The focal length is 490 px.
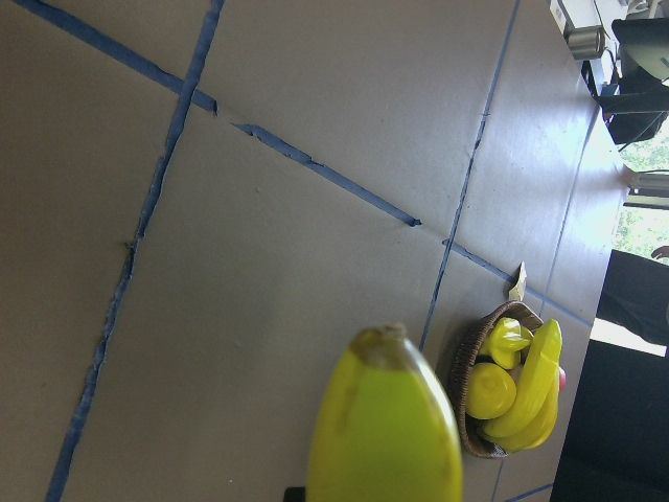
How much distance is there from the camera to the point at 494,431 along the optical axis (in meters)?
0.68

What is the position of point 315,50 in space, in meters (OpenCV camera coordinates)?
(-0.017, -0.169, 0.404)

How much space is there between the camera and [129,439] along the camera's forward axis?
0.34m

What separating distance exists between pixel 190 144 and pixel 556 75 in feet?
2.25

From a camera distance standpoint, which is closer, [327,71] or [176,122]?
[176,122]

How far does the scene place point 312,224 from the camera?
433mm

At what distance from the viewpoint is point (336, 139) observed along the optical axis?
1.438 feet

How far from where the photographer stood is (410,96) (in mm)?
510

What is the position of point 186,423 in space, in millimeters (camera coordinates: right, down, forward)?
(-113, 128, 369)

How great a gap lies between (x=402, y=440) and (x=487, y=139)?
1.692 feet

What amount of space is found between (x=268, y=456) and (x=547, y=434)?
453mm

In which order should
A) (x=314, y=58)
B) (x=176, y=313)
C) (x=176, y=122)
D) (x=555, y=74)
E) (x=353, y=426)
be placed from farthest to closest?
(x=555, y=74) > (x=314, y=58) > (x=176, y=313) > (x=176, y=122) > (x=353, y=426)

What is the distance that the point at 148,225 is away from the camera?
32.2 centimetres

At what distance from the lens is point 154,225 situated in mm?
325

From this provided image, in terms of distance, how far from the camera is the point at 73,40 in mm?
272

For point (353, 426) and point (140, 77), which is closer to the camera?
point (353, 426)

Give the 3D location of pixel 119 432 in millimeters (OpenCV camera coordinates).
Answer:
(-146, 121, 330)

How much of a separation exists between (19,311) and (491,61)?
1.930 ft

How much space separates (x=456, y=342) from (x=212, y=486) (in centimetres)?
39.3

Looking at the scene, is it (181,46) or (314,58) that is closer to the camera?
(181,46)

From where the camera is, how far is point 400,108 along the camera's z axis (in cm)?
50.1

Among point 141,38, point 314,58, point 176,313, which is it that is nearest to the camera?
point 141,38

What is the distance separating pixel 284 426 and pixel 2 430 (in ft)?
0.76
